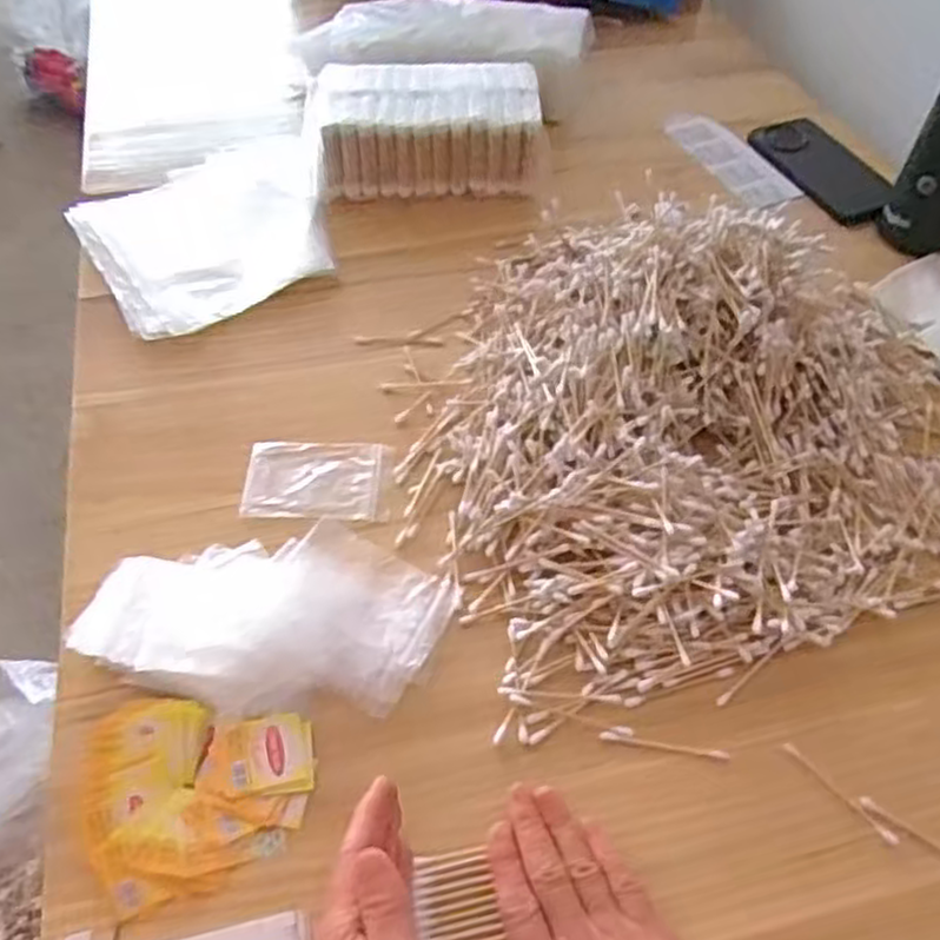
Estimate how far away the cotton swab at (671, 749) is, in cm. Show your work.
Edges: (599, 733), (729, 756)
Real span ≈ 7.2 cm
Span in the image = sqrt((729 - 599)^2 + (756 - 733)^2) = 132 px
Focal length ≈ 870 px
Depth = focal length * real span / span in the image = 870 * 7.2 / 132 = 47.5 cm
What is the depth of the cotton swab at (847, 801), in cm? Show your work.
Edges: (783, 743), (897, 844)
Real span ≈ 8.1 cm
Span in the image = sqrt((897 - 783)^2 + (844 - 743)^2) = 152 px
Depth = focal length * real span / span in the image = 870 * 8.1 / 152 = 46.4 cm
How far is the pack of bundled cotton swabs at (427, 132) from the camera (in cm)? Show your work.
Edges: (315, 121), (543, 118)
Real span ≈ 20.7 cm
Span in the image = sqrt((543 - 315)^2 + (121 - 118)^2) = 228 px
Depth = focal length * real span / span in the image = 870 * 20.7 / 228 = 79.0 cm
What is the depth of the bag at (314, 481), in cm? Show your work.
Edges: (245, 478), (388, 484)
Real span ≈ 9.6 cm
Span in the image = sqrt((388 - 245)^2 + (484 - 478)^2) = 143 px
Depth = focal length * real span / span in the image = 870 * 9.6 / 143 = 58.4 cm
